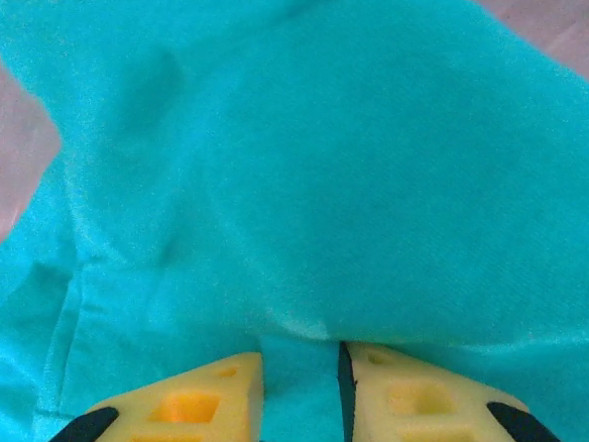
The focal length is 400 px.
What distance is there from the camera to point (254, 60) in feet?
0.270

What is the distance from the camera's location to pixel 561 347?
86mm

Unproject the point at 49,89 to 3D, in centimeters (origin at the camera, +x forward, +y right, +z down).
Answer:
(9.3, -5.8, -3.1)

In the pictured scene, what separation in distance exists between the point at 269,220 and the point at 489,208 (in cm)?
4.7

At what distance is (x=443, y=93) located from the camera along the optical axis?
0.255 ft

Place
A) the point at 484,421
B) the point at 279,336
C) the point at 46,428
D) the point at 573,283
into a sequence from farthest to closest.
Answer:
the point at 46,428, the point at 279,336, the point at 573,283, the point at 484,421

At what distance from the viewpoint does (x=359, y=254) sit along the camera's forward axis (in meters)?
0.088

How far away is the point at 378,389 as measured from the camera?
7.0cm

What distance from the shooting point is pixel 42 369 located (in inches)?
4.55

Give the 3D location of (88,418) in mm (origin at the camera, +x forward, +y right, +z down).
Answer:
(63, -33, 31)

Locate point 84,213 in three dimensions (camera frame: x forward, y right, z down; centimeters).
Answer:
(9.9, -5.3, -0.2)

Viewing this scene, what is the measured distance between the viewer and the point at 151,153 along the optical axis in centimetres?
9.2

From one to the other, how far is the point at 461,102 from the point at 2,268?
0.127 metres

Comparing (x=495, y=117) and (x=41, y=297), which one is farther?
(x=41, y=297)

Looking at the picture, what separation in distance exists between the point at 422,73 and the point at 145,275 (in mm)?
81

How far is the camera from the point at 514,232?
0.080 metres

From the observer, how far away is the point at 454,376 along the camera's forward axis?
0.238 feet

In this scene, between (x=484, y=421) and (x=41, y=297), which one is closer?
(x=484, y=421)

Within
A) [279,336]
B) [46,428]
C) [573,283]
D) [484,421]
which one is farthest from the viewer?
[46,428]

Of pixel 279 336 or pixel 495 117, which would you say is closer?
pixel 495 117

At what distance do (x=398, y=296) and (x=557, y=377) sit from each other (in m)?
0.041

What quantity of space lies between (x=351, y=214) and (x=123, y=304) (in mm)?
65

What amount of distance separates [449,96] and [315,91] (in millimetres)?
27
